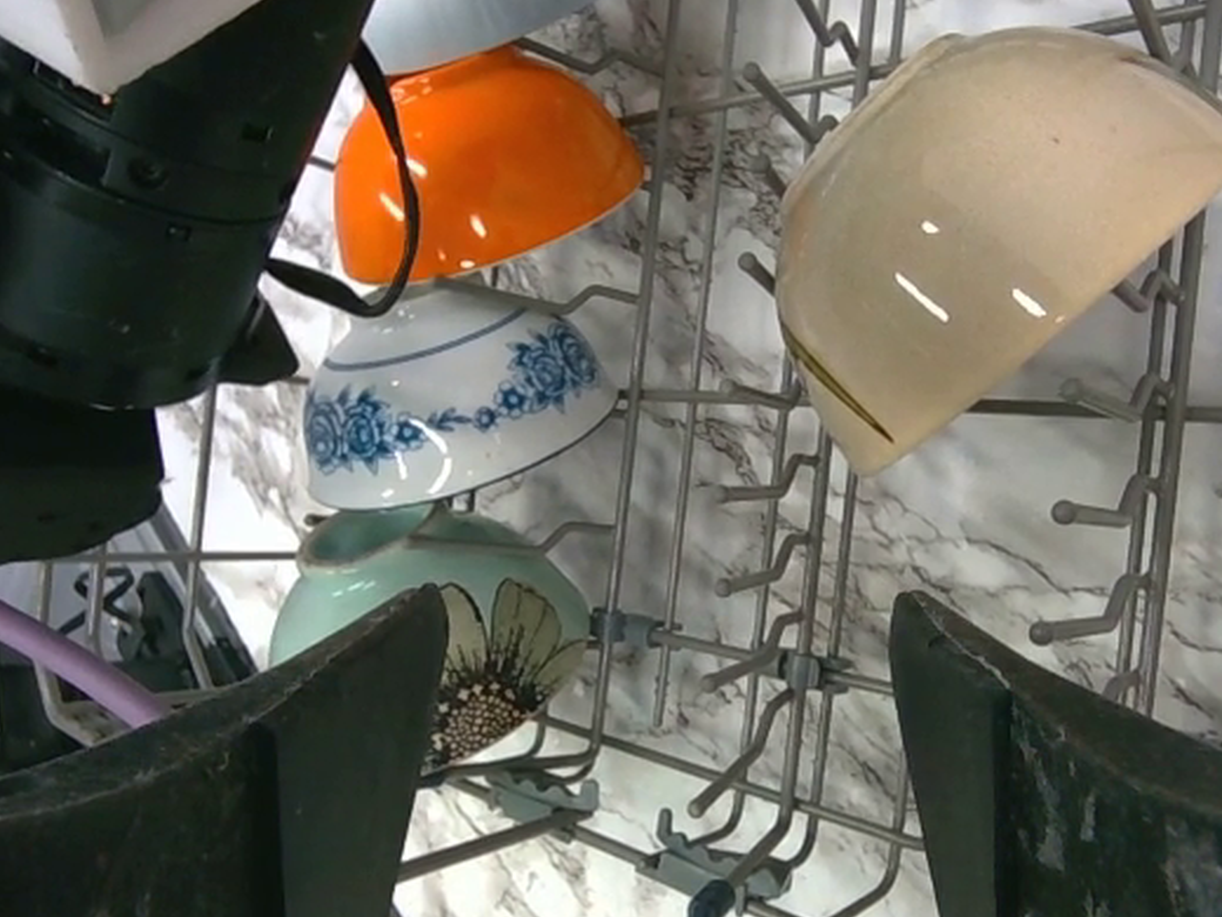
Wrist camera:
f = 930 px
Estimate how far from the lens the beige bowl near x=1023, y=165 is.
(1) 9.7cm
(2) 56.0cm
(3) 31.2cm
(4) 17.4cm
4

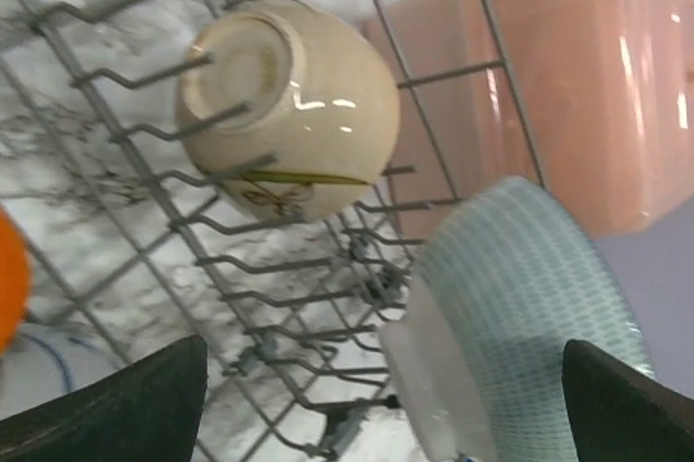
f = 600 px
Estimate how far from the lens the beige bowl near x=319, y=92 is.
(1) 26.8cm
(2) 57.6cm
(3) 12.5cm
1

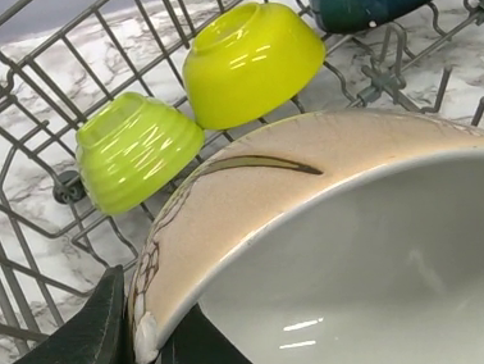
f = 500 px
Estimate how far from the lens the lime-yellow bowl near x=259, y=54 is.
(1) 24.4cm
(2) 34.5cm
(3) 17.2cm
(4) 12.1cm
2

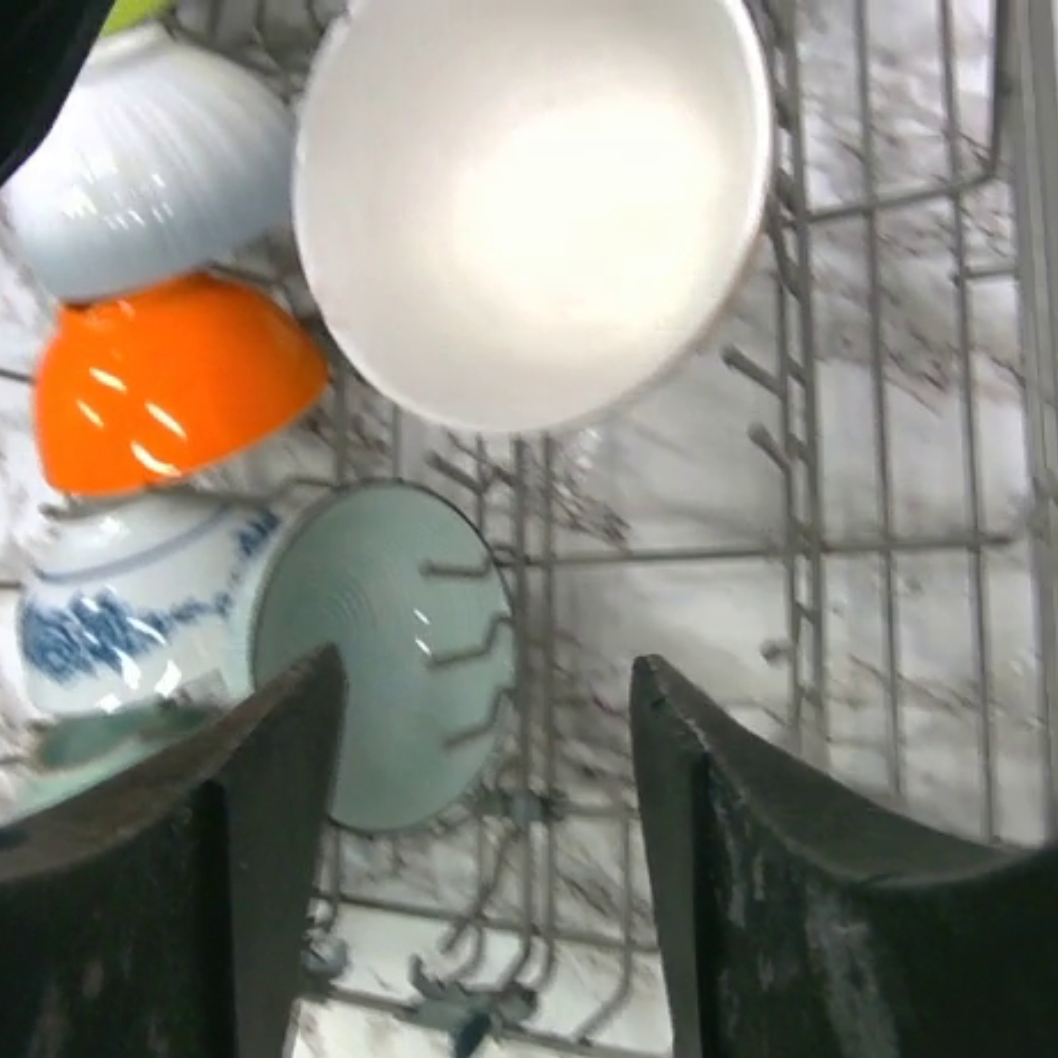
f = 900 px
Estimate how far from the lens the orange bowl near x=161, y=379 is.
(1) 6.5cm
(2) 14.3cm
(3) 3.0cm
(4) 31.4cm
4

